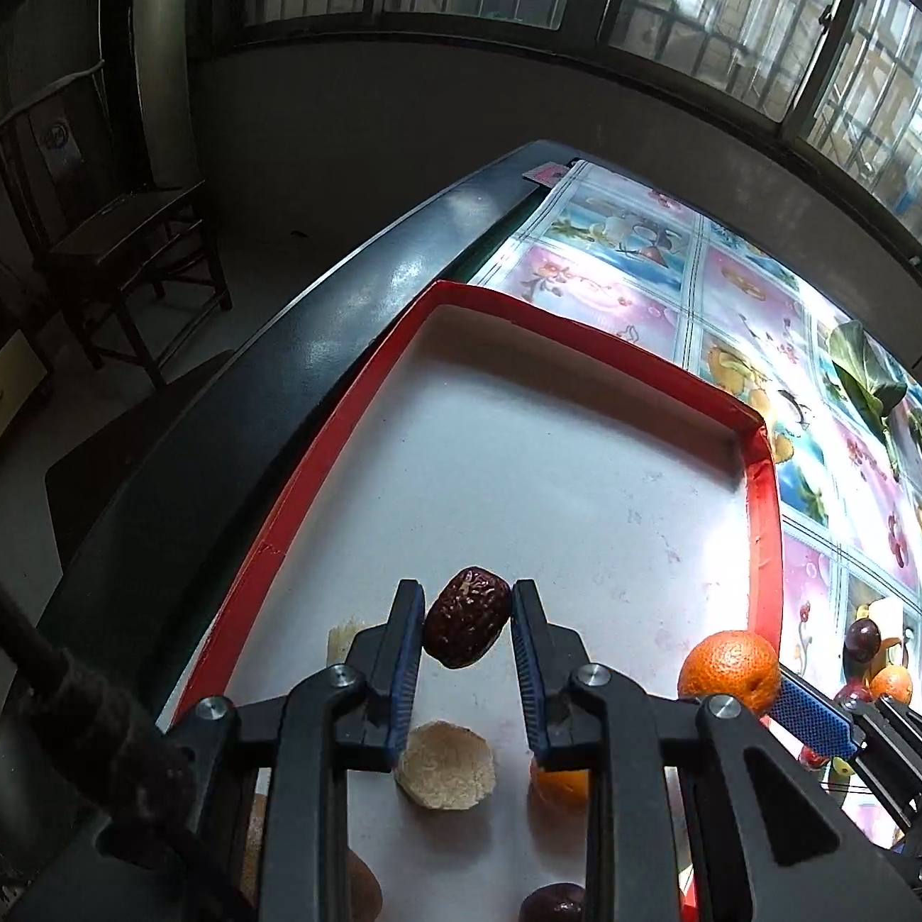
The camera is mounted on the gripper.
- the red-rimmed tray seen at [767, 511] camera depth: 18 centimeters
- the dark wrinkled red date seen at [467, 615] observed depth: 11 centimeters
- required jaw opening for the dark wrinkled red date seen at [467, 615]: 2 centimeters
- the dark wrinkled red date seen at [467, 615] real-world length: 3 centimeters
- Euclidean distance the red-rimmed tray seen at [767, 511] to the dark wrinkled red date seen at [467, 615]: 17 centimeters
